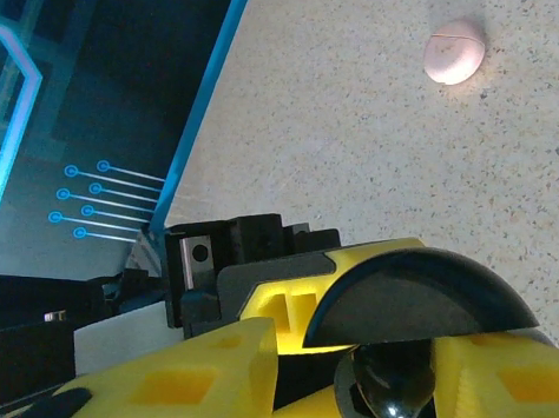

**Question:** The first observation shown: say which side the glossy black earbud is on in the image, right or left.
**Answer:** right

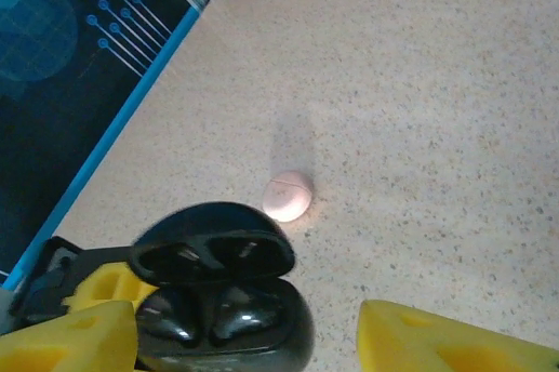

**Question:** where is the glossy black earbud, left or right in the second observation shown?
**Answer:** left

